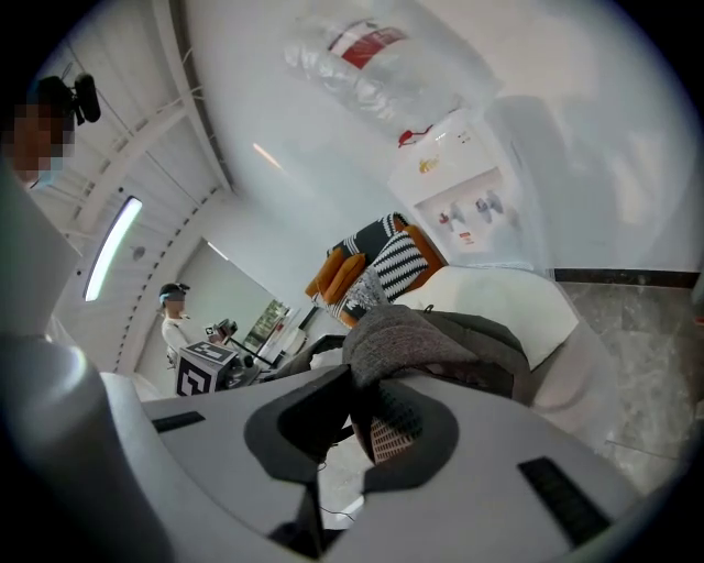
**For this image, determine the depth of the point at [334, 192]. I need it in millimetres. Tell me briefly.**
In this image, the depth of the point at [334, 192] is roughly 1104 mm.

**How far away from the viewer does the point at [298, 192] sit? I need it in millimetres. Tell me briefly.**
The estimated depth of the point at [298, 192] from the camera is 1394 mm.

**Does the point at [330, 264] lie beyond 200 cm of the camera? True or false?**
false

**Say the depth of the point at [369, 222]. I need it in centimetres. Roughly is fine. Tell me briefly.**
From the lens, the point at [369, 222] is about 117 cm away.

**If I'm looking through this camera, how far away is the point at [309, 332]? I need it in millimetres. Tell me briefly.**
The distance from the camera to the point at [309, 332] is 2656 mm.

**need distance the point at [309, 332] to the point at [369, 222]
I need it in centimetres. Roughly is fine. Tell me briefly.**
The point at [369, 222] lies at a distance from the point at [309, 332] of about 214 cm.

